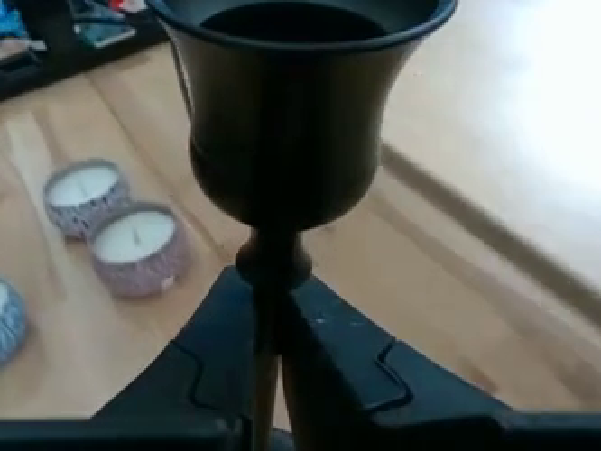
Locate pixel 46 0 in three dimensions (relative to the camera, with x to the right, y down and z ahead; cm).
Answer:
(-26.5, -23.4, 57.5)

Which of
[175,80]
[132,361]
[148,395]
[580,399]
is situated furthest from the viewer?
[175,80]

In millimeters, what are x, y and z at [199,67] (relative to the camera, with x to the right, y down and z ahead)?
(-14, -21, 76)

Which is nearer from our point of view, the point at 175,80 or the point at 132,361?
the point at 132,361

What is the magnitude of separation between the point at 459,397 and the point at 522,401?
254 mm

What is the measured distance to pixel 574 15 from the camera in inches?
10.96

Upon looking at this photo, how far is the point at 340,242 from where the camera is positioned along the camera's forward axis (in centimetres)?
38.7

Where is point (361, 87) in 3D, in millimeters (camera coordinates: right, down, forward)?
(8, -18, 77)

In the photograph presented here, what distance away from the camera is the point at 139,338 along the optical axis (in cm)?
34.0

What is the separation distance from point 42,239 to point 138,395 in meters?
0.392

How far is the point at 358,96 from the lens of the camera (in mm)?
78

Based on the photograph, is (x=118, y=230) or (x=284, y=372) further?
(x=118, y=230)

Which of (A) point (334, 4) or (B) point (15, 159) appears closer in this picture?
(A) point (334, 4)

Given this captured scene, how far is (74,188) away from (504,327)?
11.24 inches

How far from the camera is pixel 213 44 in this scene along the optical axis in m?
0.071

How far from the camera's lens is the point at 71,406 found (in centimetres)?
30.8

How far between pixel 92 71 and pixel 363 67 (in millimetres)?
607

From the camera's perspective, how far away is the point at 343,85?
0.248 feet

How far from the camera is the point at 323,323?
8.3 centimetres

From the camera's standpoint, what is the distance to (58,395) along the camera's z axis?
1.026 ft

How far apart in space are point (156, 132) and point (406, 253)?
10.02 inches

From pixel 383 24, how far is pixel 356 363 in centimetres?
5.5

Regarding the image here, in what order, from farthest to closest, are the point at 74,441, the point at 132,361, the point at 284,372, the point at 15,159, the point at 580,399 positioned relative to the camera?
the point at 15,159 → the point at 132,361 → the point at 580,399 → the point at 284,372 → the point at 74,441
